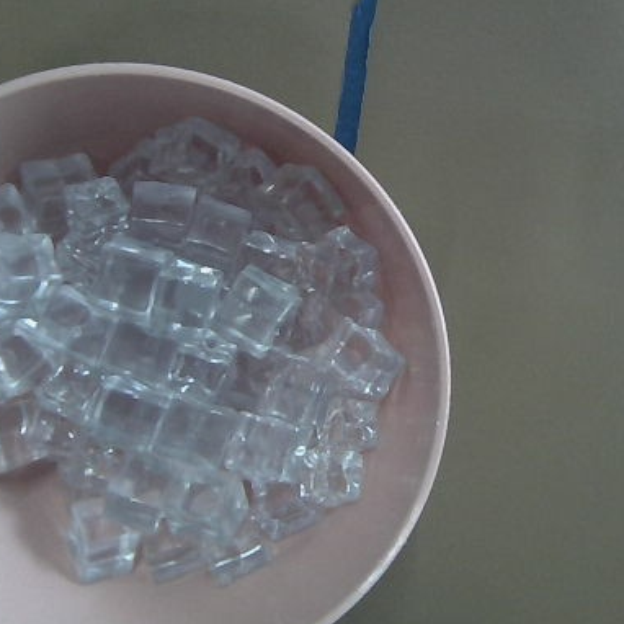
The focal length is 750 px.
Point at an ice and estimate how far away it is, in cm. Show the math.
Position in the image: (102, 548)
Endpoints: (92, 496), (112, 575)
Size in the image = sqrt((112 - 92)^2 + (575 - 496)^2) = 81 px
True size: about 3.1 cm
Depth = focal length * true size / size in the image = 750 * 3.1 / 81 = 28.7 cm
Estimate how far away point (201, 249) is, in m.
0.281
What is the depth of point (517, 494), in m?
0.345
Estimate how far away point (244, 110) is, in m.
0.246
